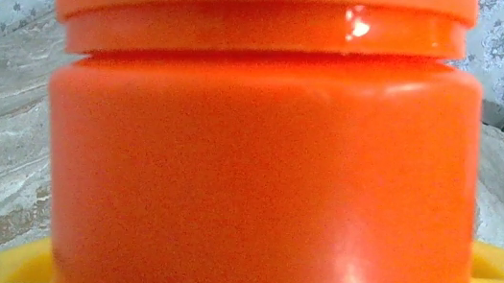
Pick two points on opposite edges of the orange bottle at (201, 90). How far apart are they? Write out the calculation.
Physical size ≈ 6.1 cm
Edge pixels: (50, 90), (480, 90)
Apparent size = 480 - 50 = 430 px
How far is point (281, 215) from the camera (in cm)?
4.4
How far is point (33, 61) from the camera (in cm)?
46.9
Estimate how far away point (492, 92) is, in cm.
62.2
